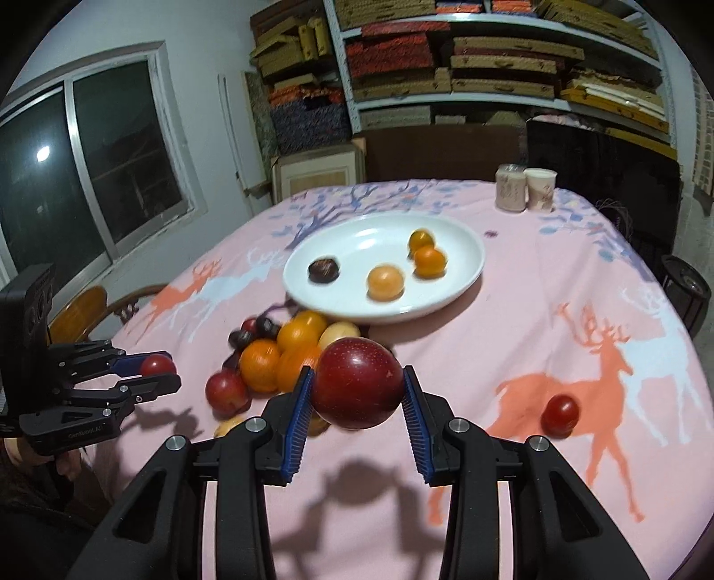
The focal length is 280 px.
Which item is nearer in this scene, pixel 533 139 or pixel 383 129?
pixel 533 139

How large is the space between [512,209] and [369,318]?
42.2 cm

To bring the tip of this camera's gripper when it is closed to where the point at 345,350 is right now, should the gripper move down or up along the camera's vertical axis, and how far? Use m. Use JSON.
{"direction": "up", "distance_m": 0.019}

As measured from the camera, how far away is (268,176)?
1.62 meters

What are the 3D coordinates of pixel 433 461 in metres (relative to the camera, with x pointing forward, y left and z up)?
(0.062, -0.020, -0.041)

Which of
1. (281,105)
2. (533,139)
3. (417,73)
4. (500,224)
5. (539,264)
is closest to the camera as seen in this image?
(539,264)

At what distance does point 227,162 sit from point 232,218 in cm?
35.4

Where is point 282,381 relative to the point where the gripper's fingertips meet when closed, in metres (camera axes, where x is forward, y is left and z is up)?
(0.052, 0.054, -0.017)

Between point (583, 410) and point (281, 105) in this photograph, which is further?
point (281, 105)

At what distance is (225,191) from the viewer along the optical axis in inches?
54.60

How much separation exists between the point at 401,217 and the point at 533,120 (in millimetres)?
1079

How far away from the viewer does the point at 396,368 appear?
0.345 feet

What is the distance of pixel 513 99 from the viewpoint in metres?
0.89

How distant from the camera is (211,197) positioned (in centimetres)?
131.9

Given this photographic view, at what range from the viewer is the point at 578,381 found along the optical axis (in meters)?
0.18

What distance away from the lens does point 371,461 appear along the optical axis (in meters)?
0.17

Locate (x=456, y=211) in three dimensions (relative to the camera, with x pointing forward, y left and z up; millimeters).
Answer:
(502, -195, 185)

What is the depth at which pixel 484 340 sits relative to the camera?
0.780 feet

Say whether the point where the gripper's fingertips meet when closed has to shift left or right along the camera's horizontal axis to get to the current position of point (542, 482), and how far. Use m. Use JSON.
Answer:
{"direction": "right", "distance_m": 0.043}

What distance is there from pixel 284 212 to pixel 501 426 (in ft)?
2.21

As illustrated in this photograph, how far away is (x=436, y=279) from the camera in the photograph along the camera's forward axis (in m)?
0.32

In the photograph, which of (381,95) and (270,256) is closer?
(270,256)

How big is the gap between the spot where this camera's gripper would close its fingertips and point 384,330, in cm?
15.2

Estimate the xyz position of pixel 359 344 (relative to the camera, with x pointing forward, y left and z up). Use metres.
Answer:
(0.108, 0.000, -0.016)

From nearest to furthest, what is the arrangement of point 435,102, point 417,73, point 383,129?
point 417,73, point 435,102, point 383,129

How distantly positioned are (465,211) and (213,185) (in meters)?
1.41

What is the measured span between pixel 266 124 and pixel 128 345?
1.73m
